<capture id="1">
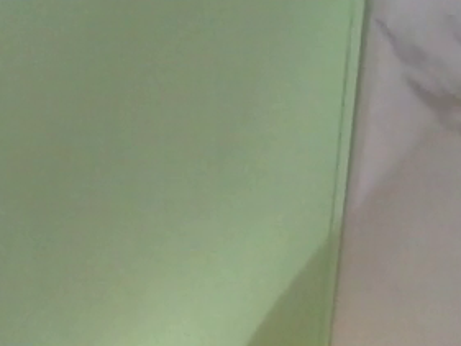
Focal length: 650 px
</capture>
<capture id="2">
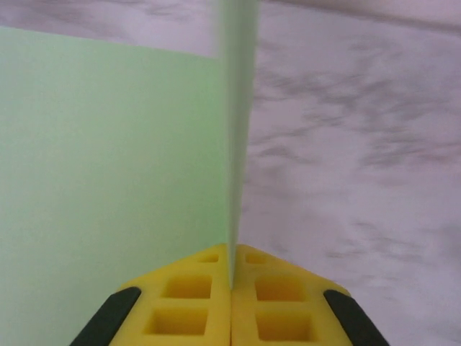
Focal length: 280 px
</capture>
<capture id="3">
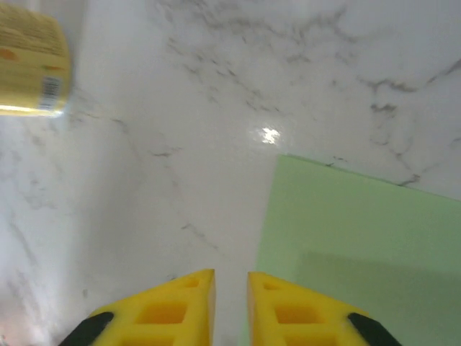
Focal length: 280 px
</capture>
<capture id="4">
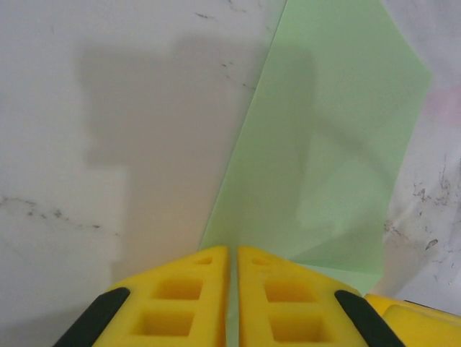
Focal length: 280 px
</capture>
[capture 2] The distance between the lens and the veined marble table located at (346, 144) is three hundred fifty-two millimetres.
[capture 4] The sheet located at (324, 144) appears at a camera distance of one hundred seven millimetres.
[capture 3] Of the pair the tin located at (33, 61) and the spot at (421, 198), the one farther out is the tin located at (33, 61).
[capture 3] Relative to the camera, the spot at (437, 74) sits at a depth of seventy-seven millimetres.
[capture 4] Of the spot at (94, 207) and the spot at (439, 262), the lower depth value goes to the spot at (94, 207).
